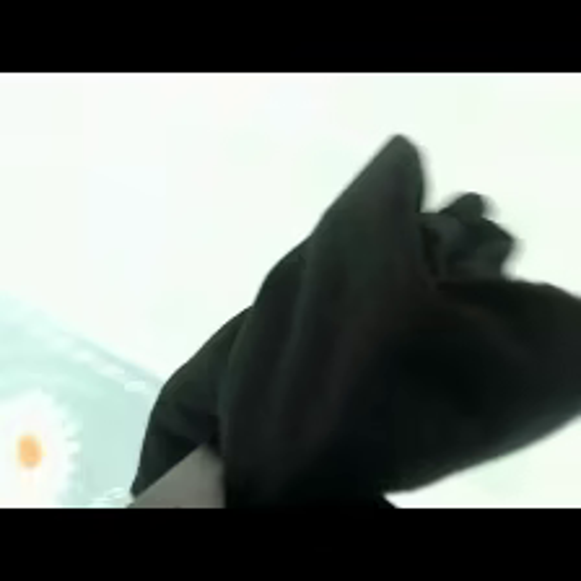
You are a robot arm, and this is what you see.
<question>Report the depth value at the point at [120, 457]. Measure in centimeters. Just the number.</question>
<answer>56.9</answer>
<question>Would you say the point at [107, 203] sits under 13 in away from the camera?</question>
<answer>no</answer>
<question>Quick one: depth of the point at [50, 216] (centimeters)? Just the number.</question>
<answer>61.9</answer>
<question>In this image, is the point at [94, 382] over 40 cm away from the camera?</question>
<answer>yes</answer>
